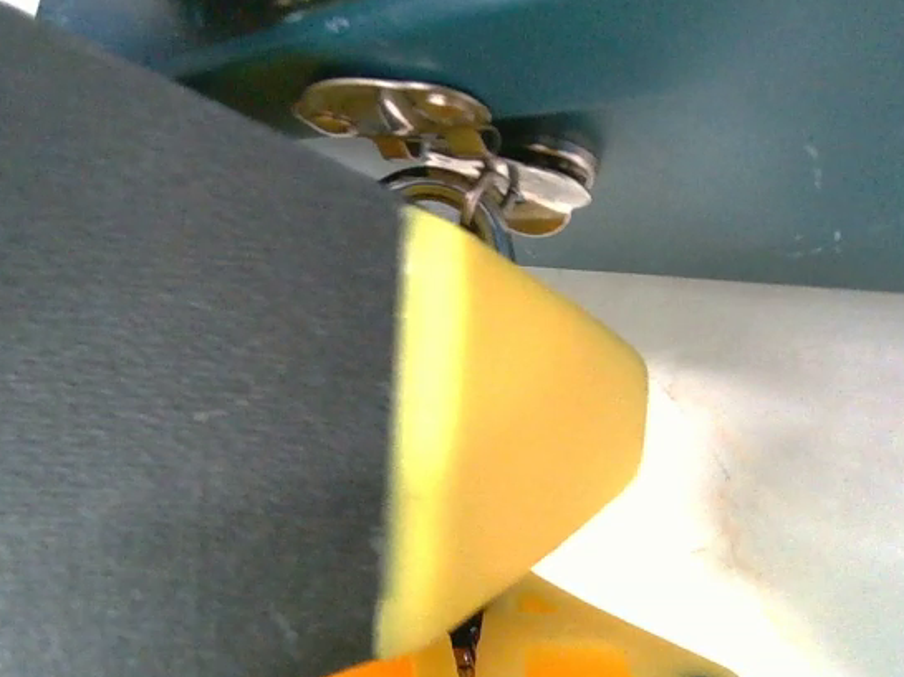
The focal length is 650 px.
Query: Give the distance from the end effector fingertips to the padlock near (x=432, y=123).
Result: The gap is 0.065 meters.
